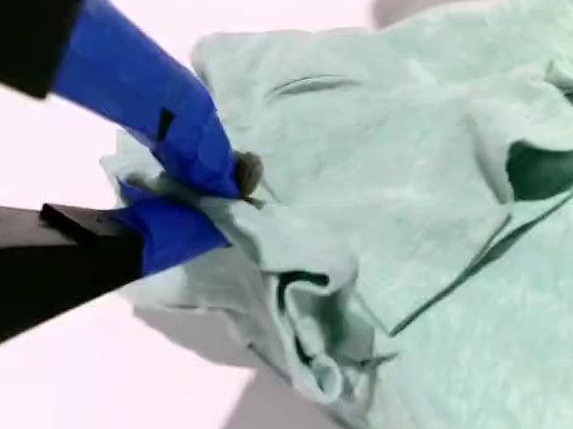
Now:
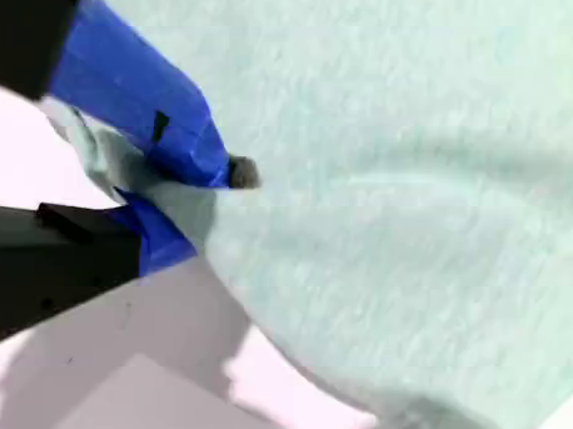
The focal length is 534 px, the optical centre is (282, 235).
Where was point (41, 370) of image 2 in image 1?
out of view
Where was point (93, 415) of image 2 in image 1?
out of view
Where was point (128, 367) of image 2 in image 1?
out of view
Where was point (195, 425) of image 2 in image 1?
out of view
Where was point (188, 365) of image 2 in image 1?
out of view
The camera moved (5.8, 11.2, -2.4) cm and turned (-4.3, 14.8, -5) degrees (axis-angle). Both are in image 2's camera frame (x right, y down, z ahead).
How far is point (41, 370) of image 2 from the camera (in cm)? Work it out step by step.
Match in image 1: out of view, so can't triangulate
Estimated depth ≈ 14.1 cm
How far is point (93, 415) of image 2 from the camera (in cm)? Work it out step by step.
Match in image 1: out of view, so can't triangulate
Estimated depth ≈ 13.4 cm
